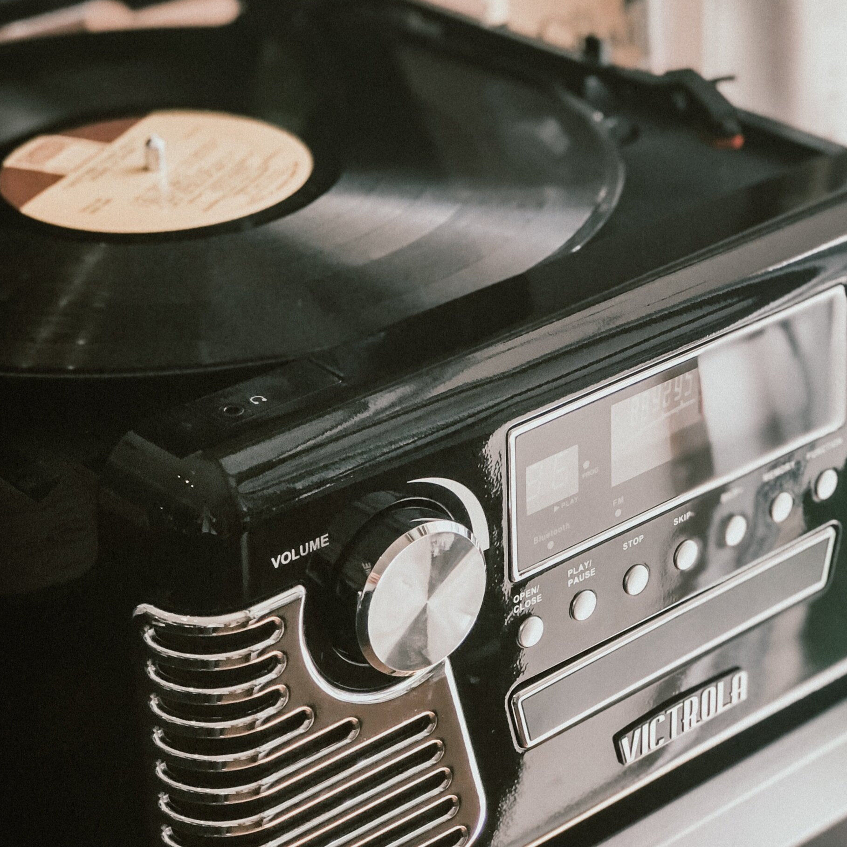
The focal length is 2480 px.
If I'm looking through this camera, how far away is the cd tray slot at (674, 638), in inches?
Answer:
29.7
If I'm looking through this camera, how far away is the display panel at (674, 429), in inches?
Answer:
28.6
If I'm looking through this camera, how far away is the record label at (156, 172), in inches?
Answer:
34.8
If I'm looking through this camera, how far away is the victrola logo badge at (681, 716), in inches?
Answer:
30.2
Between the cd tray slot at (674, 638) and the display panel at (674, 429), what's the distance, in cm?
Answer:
7.0
